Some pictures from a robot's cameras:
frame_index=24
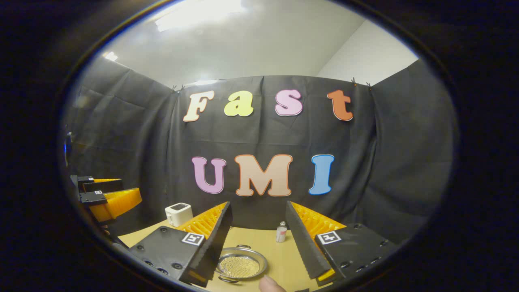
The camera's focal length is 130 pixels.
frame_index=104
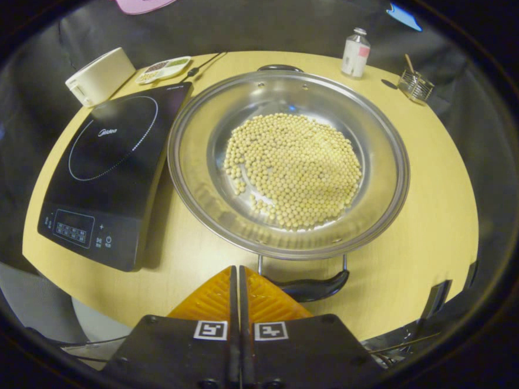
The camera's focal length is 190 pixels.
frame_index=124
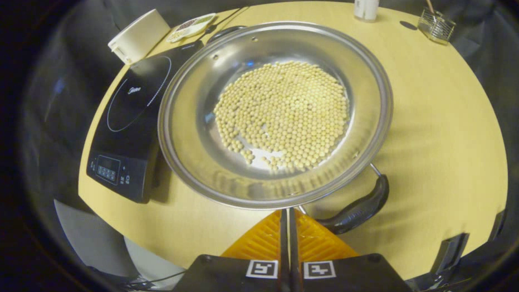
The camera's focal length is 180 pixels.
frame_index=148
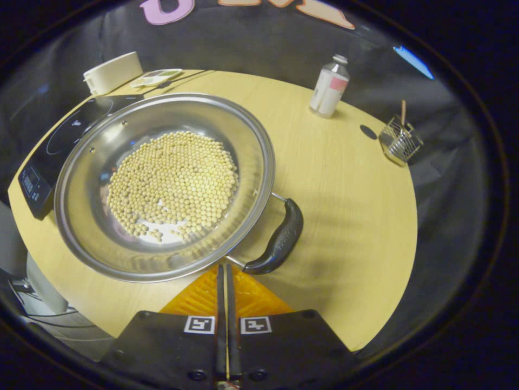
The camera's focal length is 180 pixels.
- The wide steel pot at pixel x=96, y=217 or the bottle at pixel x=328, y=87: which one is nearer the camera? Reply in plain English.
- The wide steel pot, it seems.
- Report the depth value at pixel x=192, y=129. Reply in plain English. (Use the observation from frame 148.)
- Approximately 244 mm.
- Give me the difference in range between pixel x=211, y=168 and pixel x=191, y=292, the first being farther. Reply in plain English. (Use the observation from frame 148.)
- Pixel x=211, y=168 sits 137 mm further back.
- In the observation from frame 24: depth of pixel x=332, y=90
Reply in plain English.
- It's about 794 mm away.
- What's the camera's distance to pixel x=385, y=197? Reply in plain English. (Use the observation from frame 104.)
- That's 180 mm.
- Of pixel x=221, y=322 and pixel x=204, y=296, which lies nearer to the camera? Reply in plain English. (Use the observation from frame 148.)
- Pixel x=221, y=322.
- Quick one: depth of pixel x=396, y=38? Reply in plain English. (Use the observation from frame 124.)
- Close to 251 mm.
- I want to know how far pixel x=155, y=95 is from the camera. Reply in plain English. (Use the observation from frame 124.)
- Roughly 256 mm from the viewpoint.
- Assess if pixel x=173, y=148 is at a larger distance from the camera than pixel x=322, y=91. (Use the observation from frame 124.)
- no
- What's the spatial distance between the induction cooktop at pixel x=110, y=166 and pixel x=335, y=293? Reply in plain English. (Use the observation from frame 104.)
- About 335 mm, straight-line.
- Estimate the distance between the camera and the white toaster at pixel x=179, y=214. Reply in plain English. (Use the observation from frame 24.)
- About 651 mm from the camera.
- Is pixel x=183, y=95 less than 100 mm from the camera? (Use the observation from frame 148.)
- no
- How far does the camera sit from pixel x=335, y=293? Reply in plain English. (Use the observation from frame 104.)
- The depth is 180 mm.
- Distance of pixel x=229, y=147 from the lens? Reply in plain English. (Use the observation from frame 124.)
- Approximately 233 mm.
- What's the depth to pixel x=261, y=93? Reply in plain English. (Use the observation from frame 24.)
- Roughly 862 mm from the viewpoint.
